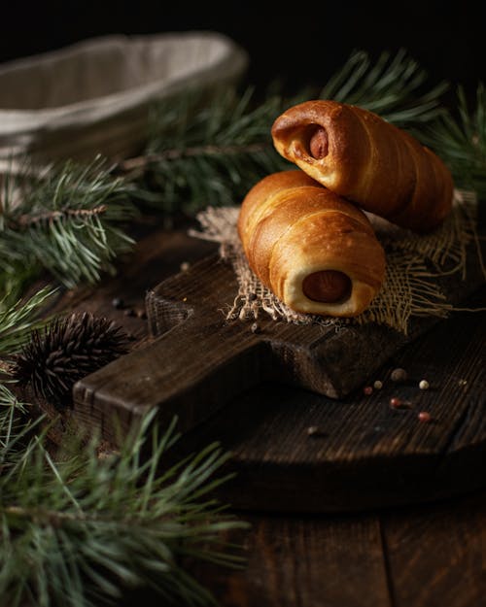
**Question:** Length of the straight line joining the cutting board handle near <174, 375> and the golden baked pastry roll near <365, 162>?
**Answer:** 0.157 metres

**Question:** Check: the cutting board handle near <174, 375> nearer than 1 metre to camera?
**Answer:** yep

**Question:** Compute the depth of the golden baked pastry roll near <365, 162> in camera coordinates.
**Answer:** 0.675 metres

**Question:** Distance from camera to the pine cone near <68, 354>: does it exceed 0.96 metres?
**Answer:** nope

**Question:** I want to know how far pixel <328, 446> is from the camera.
**Answer:** 0.604 metres

